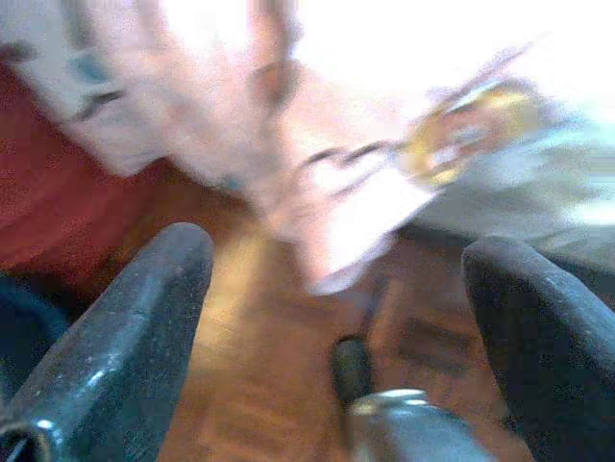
Query: Quick one: depth of the surface at (334, 271) (millimetres)?
Result: The camera is 267 mm from the surface at (334, 271).
Query: Where along the depth axis is the wooden floor @ (240, 384), counting from the camera (millimetres)? If something is missing from the image, reply "n/a".
Result: The camera is 650 mm from the wooden floor @ (240, 384).
Query: distance camera the surface at (572, 38)
In millimetres, please.
Result: Maybe 190 mm.
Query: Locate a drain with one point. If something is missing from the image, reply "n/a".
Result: n/a
